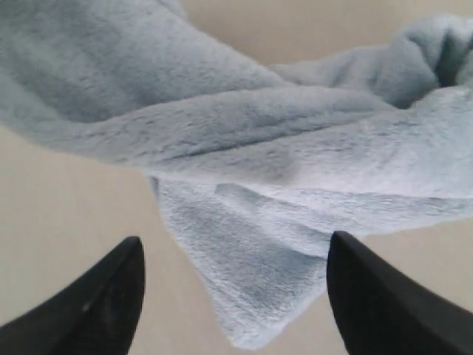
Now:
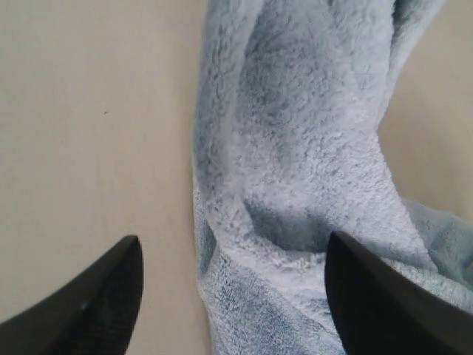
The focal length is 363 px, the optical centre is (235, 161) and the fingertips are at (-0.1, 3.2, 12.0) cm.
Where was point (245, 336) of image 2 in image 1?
[204, 247]
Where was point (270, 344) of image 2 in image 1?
[237, 247]
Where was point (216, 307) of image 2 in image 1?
[174, 234]
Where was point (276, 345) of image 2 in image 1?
[244, 245]
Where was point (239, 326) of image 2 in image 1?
[195, 241]
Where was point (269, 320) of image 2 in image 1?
[233, 228]
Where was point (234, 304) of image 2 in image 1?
[185, 225]
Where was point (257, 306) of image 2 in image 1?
[217, 220]
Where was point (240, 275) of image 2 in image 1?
[190, 201]
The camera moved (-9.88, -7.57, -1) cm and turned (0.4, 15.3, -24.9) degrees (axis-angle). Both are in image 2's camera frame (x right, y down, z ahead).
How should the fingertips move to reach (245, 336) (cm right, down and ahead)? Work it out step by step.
Same point in image 1: (204, 247)
Lens distortion: small
Without the rotation = (204, 247) rotated by (-0.4, -15.3, 24.9) degrees = (67, 212)
Disparity in x = 67 - 245 = -178 px
Pixels from centre = 67 - 235 = -168 px
Depth = (focal length × move right - pixels from centre × move ahead) / disparity = (363 × (-9.88) - (-168) × (-1)) / (-178) = (-3586.44 - 168) / (-178) = -3754.44 / (-178) = 21.1 cm
Right of the camera = (x - centre x) × depth / focal length = (245 - 235) × 21.1 / 363 = 0.6 cm
Down from the camera = (y - centre y) × depth / focal length = (336 - 161) × 21.1 / 363 = 10.2 cm
From the fingertips = (right, down, depth) - fingertips = (0.6, 10.2, 21.1) - (-0.1, 3.2, 12.0) = (0.7, 7.0, 9.1) cm
Would closing now pinch that exact spot? no
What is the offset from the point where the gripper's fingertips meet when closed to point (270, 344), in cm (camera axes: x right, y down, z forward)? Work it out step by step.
Same point in image 1: (237, 247)
Lens distortion: small
Without the rotation = (237, 247) rotated by (-0.4, -15.3, 24.9) degrees = (101, 225)
Disparity in x = 101 - 270 = -169 px
Pixels from centre = 101 - 235 = -134 px
Depth = (focal length × move right - pixels from centre × move ahead) / disparity = (363 × (-9.88) - (-134) × (-1)) / (-169) = (-3586.44 - 134) / (-169) = -3720.44 / (-169) = 22.0 cm
Right of the camera ≈ 2.1 cm
Down from the camera ≈ 10.9 cm
From the fingertips = (right, down, depth) - fingertips = (2.1, 10.9, 22.0) - (-0.1, 3.2, 12.0) = (2.2, 7.7, 10.0) cm
Would closing now pinch that exact spot? no
